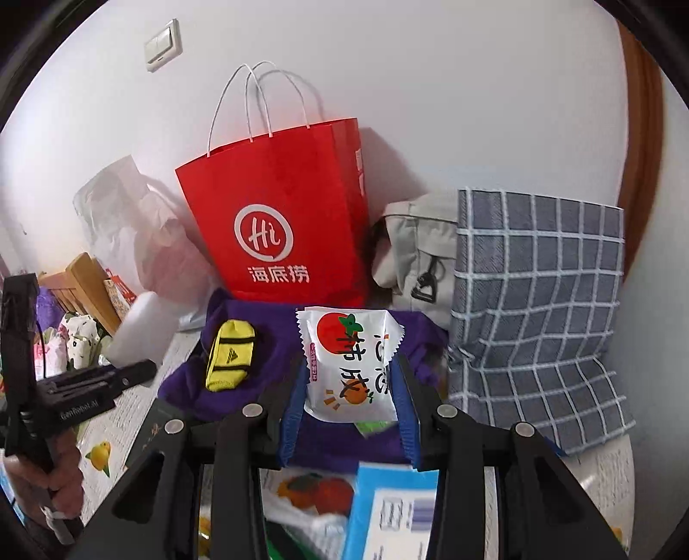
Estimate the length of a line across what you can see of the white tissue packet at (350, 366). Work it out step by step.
Physical span ≈ 5.6 cm
Edge pixels: (350, 309), (350, 422)
Span in pixels = 422 - 309 = 113 px
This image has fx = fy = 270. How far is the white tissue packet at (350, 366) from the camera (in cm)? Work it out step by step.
Depth = focal length · physical span / span in pixels = 270 · 5.6 / 113 = 13.4 cm
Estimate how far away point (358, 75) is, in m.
0.267
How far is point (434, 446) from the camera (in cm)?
6.2
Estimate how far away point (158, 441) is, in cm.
5.1
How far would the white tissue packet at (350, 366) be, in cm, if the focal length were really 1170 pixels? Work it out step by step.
Depth = focal length · physical span / span in pixels = 1170 · 5.6 / 113 = 58.0 cm
